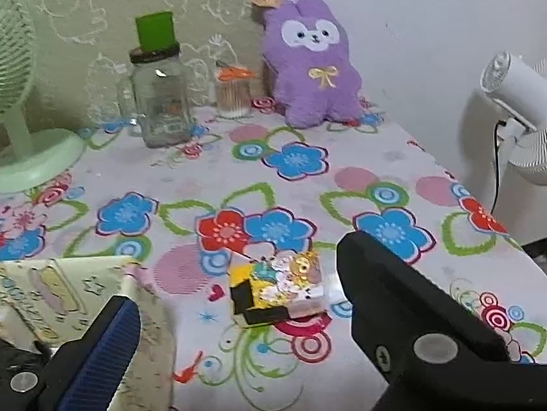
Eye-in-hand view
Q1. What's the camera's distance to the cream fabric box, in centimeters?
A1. The camera's distance to the cream fabric box comes out to 23 centimeters.

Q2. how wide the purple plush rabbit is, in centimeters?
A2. Width-wise, the purple plush rabbit comes in at 11 centimeters.

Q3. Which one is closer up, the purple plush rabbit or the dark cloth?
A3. For the purple plush rabbit versus the dark cloth, closer to the camera is the dark cloth.

